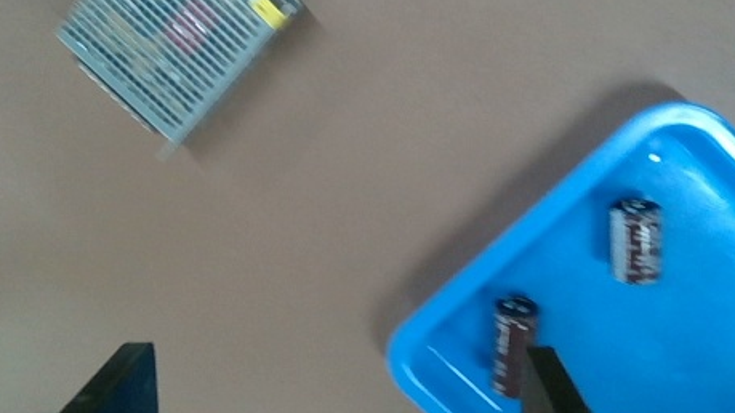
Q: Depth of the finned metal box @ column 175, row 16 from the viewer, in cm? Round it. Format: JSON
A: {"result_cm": 37}
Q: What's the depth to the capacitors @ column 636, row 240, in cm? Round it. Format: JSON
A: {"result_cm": 37}
